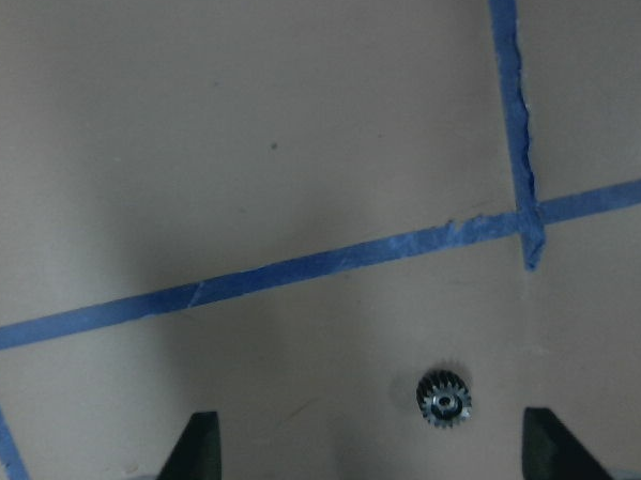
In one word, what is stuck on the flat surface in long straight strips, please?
Tape
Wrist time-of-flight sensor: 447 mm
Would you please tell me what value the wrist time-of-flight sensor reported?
The wrist time-of-flight sensor reported 447 mm.
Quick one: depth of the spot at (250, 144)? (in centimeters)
17.3 cm, roughly.
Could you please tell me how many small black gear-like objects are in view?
Just one
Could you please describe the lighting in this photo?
The lighting is dim, so the whole scene looks rather dark.
